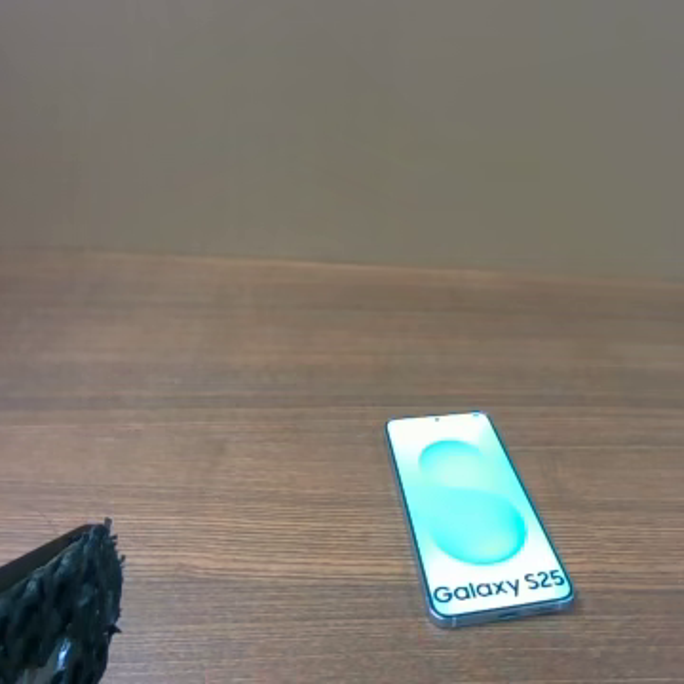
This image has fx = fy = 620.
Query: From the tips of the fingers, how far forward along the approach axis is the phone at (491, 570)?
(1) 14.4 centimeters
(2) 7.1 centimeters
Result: (1) 14.4 centimeters
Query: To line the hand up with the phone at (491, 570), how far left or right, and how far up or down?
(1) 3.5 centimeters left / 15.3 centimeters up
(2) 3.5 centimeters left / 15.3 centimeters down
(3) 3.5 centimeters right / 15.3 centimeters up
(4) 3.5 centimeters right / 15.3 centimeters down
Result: (4) 3.5 centimeters right / 15.3 centimeters down
